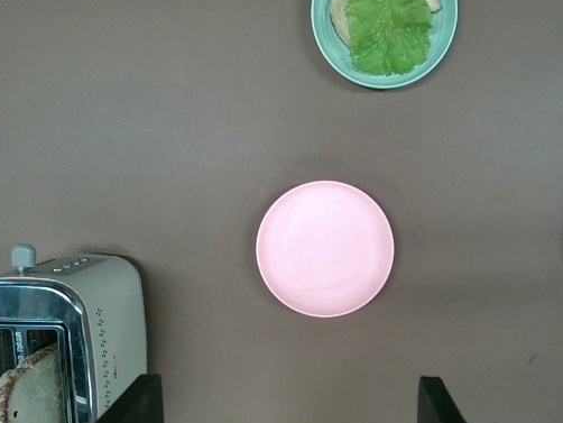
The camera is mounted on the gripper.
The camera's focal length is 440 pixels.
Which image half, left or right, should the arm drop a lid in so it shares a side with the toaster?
left

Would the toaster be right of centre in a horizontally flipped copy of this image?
yes

